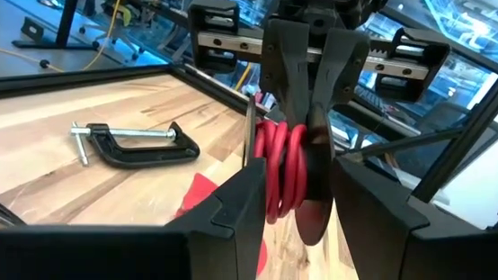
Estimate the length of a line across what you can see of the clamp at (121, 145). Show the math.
Real size ≈ 16.6 cm
Opposite edges: (77, 145), (198, 146)
Size in pixels = sqrt((198 - 77)^2 + (146 - 145)^2) = 121 px
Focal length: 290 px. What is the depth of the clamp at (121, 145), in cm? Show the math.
Depth = focal length * real size / size in pixels = 290 * 16.6 / 121 = 39.8 cm
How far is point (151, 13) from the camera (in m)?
3.286
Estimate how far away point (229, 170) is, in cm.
48.5
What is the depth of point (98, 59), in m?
2.921
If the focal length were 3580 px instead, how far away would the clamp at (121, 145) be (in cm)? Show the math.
Depth = focal length * real size / size in pixels = 3580 * 16.6 / 121 = 491.1 cm
